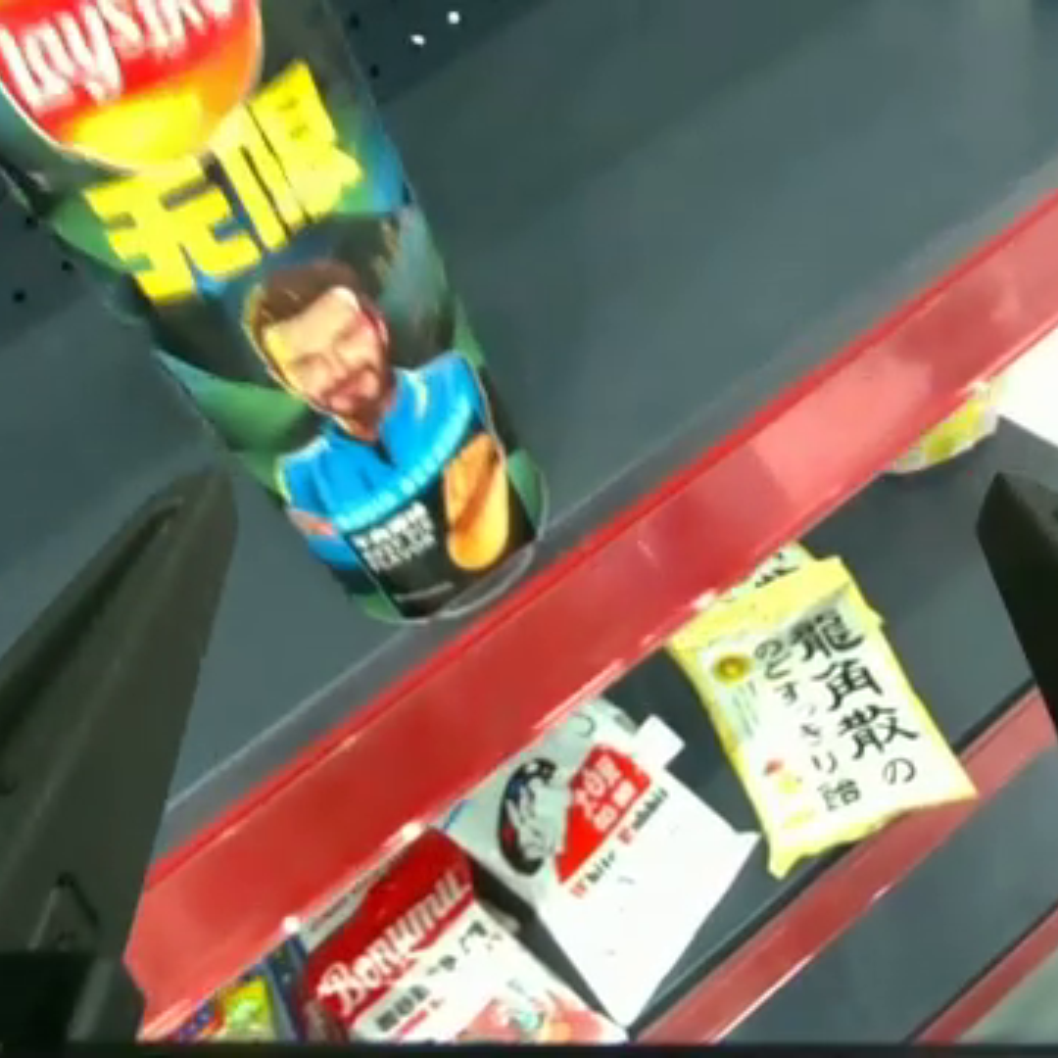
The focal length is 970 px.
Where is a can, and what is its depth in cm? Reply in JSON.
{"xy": [174, 127], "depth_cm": 15.9}
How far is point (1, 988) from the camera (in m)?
0.06
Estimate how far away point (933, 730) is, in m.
0.61
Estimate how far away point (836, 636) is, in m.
0.66
